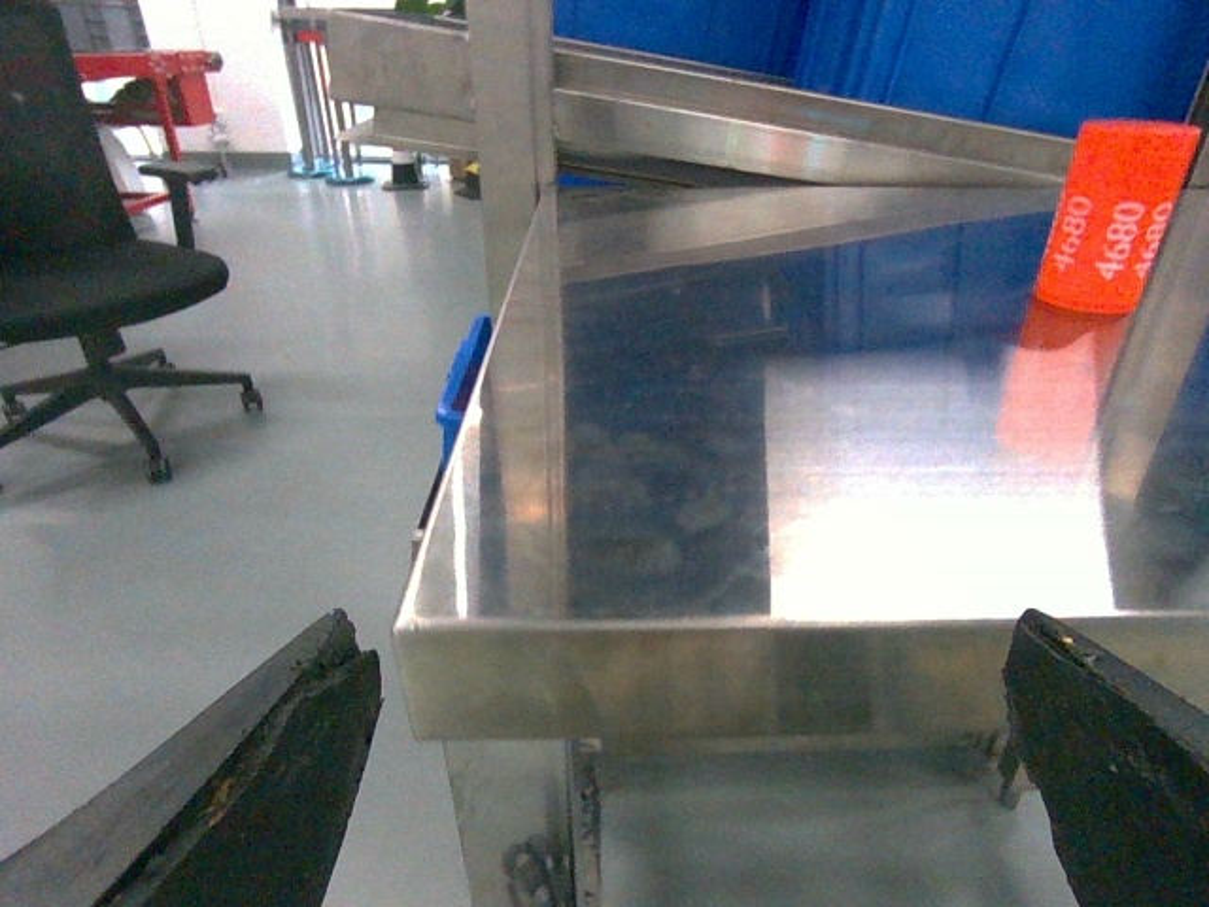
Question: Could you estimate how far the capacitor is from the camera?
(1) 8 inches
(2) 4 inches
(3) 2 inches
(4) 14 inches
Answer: 4

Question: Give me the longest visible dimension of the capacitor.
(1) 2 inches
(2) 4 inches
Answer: 2

